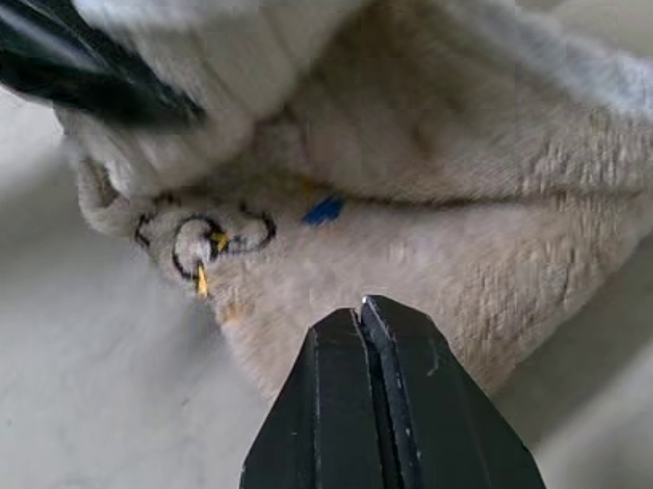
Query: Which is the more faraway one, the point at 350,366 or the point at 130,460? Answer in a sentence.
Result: Seen from the camera, of the point at 350,366 and the point at 130,460 the further one is the point at 130,460.
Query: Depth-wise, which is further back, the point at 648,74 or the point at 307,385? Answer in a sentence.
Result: Between the point at 648,74 and the point at 307,385, the greater distance from the camera belongs to the point at 648,74.
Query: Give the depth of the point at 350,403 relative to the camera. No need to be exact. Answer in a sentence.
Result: Relative to the camera, the point at 350,403 sits at a depth of 7 centimeters.
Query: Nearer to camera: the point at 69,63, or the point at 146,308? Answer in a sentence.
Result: The nearer to the camera, of the point at 69,63 and the point at 146,308, is the point at 69,63.
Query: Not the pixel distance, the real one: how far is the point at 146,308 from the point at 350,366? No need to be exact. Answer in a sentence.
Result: Taking depth into account, the point at 146,308 and the point at 350,366 are 13 centimeters apart.
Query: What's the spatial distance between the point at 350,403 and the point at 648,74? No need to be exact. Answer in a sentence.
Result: The point at 648,74 lies at a distance from the point at 350,403 of about 10 centimeters.
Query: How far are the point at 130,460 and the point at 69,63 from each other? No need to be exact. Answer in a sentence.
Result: The estimated distance from the point at 69,63 to the point at 130,460 is 10 centimeters.
